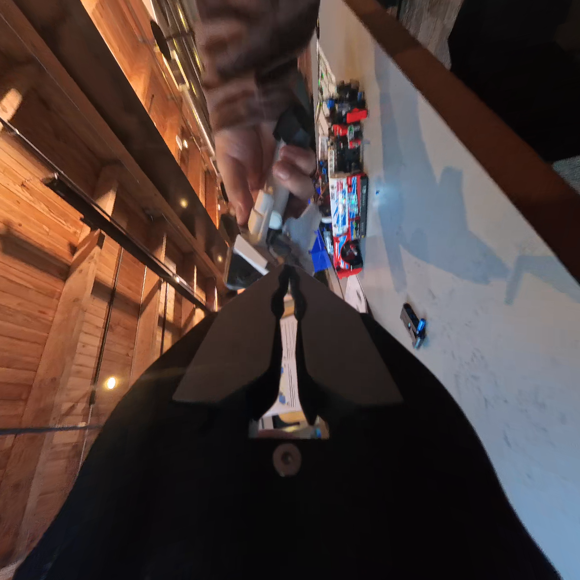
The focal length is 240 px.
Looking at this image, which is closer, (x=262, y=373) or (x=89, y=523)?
(x=89, y=523)

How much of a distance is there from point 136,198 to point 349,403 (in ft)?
18.29

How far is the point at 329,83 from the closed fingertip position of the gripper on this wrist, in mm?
439

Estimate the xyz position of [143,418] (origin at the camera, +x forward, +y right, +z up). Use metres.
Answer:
(0.061, -0.037, -0.032)

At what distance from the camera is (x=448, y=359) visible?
8.58 inches

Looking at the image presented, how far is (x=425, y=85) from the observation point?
184mm

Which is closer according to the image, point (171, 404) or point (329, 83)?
point (171, 404)

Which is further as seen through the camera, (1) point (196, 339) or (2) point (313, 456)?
(1) point (196, 339)

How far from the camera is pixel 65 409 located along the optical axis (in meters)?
2.56

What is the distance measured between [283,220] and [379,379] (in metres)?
0.21

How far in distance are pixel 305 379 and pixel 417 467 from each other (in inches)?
1.32

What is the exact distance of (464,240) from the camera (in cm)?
16.7

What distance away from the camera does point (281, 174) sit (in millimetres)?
219

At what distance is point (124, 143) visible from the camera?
12.234ft

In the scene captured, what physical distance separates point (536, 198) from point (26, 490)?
3.26m

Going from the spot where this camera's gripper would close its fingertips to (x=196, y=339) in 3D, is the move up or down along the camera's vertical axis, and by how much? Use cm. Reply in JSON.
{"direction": "down", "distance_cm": 3.2}

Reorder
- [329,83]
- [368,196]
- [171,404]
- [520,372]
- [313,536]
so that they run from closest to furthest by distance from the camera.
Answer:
[313,536], [171,404], [520,372], [368,196], [329,83]

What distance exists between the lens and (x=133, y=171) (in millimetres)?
4034

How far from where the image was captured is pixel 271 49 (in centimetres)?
21.2

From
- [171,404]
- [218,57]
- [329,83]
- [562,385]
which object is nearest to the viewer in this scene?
[171,404]

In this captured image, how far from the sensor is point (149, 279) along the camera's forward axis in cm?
432.1

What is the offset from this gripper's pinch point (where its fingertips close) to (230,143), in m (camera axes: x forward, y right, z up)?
(0.073, -0.055, 0.121)

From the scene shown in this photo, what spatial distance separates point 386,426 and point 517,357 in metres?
0.14

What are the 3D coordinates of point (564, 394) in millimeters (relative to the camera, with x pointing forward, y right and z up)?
(120, 135, -51)

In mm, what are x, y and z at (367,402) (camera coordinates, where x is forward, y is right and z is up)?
(65, 21, -30)

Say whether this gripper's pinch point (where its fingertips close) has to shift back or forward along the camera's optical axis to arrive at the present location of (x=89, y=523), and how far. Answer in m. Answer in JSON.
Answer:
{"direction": "back", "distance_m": 0.110}

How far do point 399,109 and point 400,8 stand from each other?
5.649ft
